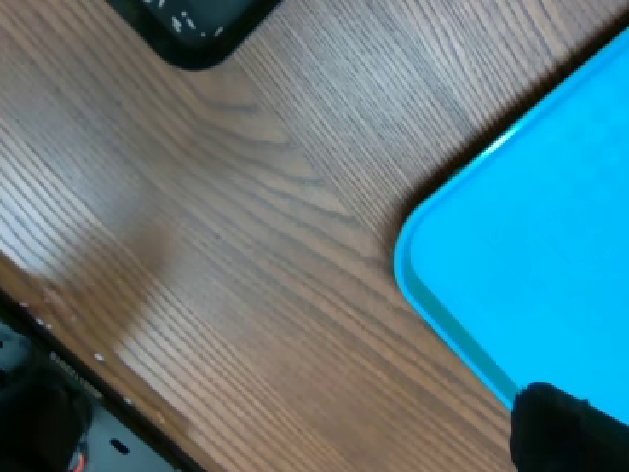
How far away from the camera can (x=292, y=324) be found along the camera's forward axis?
38.3 centimetres

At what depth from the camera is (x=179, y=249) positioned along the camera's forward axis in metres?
0.35

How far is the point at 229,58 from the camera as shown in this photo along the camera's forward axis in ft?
1.03

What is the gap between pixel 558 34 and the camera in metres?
0.33

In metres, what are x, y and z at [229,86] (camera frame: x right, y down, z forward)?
(-0.050, -0.088, 0.319)

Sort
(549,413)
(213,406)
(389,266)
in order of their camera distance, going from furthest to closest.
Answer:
1. (213,406)
2. (389,266)
3. (549,413)

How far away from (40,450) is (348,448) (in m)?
0.23

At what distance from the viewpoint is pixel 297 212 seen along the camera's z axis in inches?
13.92

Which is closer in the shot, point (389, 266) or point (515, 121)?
point (515, 121)

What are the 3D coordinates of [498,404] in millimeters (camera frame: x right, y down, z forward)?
(133, 123, 428)

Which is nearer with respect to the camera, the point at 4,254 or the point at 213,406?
the point at 4,254

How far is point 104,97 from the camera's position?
0.31 meters

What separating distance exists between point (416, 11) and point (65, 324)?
0.30 metres

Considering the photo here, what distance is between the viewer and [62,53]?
0.30m

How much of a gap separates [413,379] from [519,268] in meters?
0.11

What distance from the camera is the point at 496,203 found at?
1.197ft

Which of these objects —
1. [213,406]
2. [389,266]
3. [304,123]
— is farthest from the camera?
[213,406]

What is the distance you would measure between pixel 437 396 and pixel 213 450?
170 mm

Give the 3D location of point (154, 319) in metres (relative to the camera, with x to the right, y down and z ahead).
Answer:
(-0.109, 0.057, 0.370)

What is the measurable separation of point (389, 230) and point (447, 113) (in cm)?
8.1

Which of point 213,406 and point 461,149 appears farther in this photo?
point 213,406

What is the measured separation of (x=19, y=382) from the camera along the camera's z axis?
12.55 inches

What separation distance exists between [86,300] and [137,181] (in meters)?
0.09
